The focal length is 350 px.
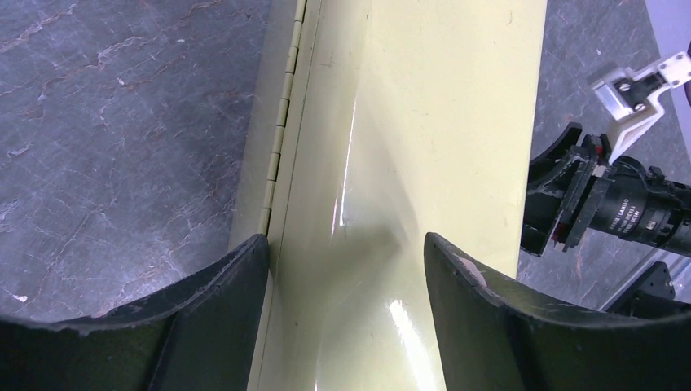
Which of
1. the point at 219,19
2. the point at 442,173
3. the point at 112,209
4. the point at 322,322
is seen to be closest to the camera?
the point at 322,322

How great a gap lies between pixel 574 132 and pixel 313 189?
0.293 metres

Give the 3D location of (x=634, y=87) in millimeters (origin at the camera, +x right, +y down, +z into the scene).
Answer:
(206, -79, 253)

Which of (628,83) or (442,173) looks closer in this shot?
(442,173)

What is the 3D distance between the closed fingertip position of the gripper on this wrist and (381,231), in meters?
0.016

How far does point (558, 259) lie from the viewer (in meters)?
0.478

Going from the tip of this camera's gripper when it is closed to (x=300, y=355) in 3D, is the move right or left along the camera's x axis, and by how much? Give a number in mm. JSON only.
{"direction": "left", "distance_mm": 18}

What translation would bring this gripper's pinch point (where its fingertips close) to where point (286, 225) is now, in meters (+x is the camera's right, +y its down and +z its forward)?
(-0.025, -0.007, -0.003)

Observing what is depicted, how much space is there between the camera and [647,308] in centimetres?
51.0

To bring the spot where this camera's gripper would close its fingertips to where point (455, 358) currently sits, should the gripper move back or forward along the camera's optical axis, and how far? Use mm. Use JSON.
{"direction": "back", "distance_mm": 46}

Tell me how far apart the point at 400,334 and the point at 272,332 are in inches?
2.25

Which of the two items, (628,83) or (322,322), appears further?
(628,83)

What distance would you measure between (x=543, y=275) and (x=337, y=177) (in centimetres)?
43.1

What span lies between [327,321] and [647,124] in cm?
27.6

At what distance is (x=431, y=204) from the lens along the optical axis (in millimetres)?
170

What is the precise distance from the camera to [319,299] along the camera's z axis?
0.139m

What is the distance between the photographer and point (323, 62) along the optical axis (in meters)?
0.147

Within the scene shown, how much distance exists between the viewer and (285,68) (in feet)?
0.524

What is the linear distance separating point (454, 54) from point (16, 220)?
320 millimetres

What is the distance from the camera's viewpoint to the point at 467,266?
0.102 meters

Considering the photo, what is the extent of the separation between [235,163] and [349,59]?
202 mm

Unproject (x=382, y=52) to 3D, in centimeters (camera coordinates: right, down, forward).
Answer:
(1.4, -6.2, 15.2)

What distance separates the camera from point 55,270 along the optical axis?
0.265 m

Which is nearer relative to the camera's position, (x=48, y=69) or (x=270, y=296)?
(x=270, y=296)

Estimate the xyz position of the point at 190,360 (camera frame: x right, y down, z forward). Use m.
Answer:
(-0.034, 0.034, 0.073)

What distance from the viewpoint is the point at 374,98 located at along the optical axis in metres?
0.151

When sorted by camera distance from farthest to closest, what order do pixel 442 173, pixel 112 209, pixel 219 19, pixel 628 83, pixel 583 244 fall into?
pixel 583 244 → pixel 219 19 → pixel 112 209 → pixel 628 83 → pixel 442 173
